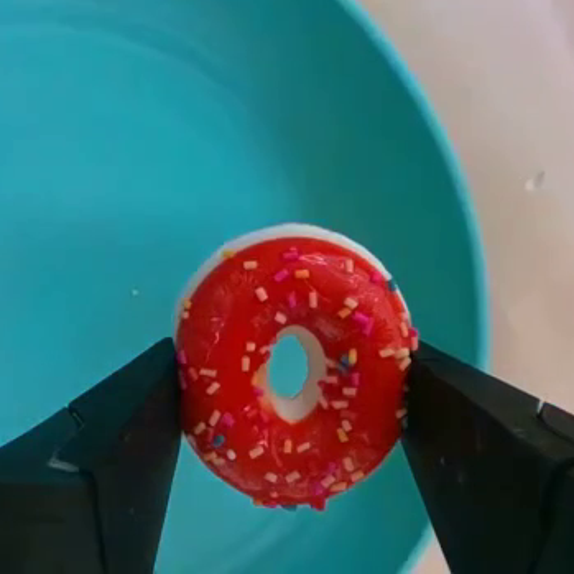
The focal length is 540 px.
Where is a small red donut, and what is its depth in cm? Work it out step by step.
Location: (291, 283)
Endpoints: (296, 226), (296, 504)
Size in pixels = 504 - 226 = 278 px
Physical size: about 4.8 cm
Distance from the camera = focal length * physical size / size in pixels = 540 * 4.8 / 278 = 9.3 cm
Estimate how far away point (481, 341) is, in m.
0.114
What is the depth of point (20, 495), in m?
0.043
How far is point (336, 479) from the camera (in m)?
0.092
